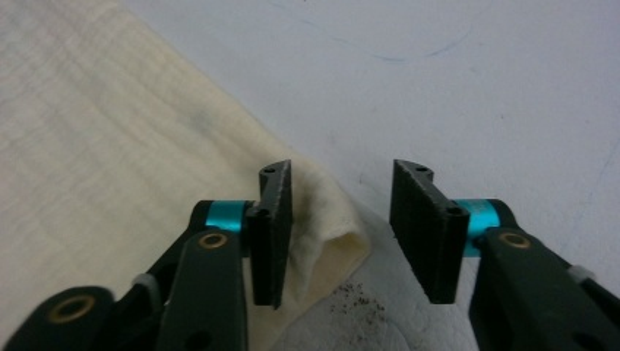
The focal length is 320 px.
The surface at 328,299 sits 10.1 cm from the camera.
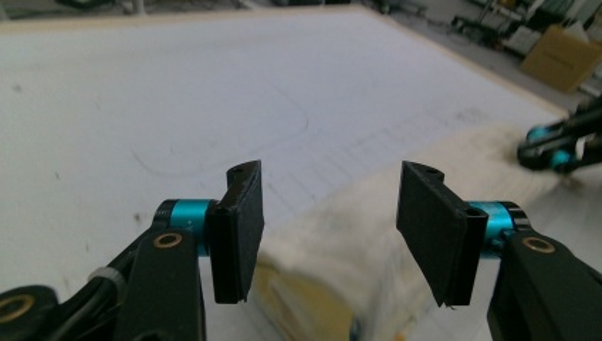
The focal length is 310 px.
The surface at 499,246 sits 7.2 cm from the camera.
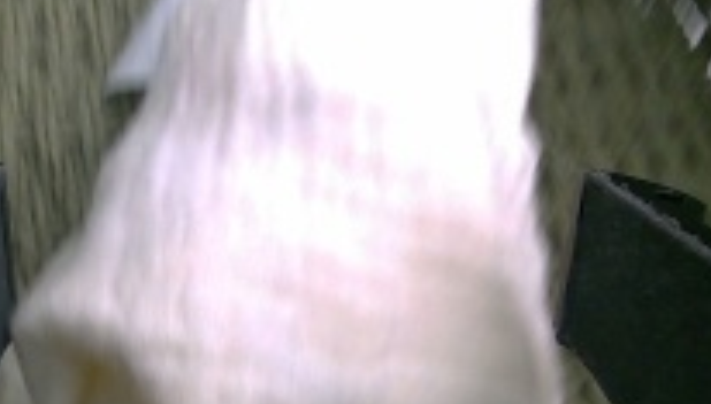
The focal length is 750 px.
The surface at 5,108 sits 16.8 cm from the camera.
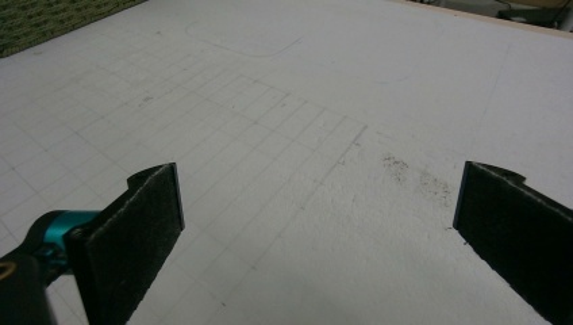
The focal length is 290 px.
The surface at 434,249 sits 16.6 cm from the camera.
